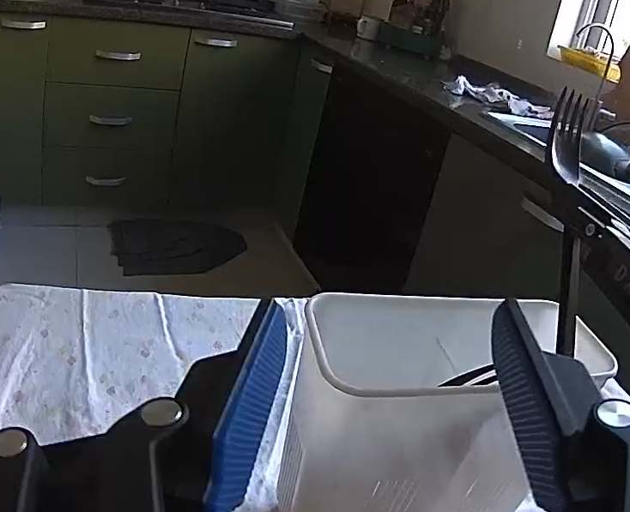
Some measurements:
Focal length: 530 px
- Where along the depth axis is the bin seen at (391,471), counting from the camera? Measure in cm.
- 22.1 cm
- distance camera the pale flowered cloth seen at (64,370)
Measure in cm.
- 36.0 cm
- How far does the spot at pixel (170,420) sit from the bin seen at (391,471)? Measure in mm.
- 165 mm
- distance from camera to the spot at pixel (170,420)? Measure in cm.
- 8.2 cm
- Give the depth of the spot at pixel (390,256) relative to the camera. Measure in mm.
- 1320 mm
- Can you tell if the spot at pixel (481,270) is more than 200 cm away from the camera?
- Nope
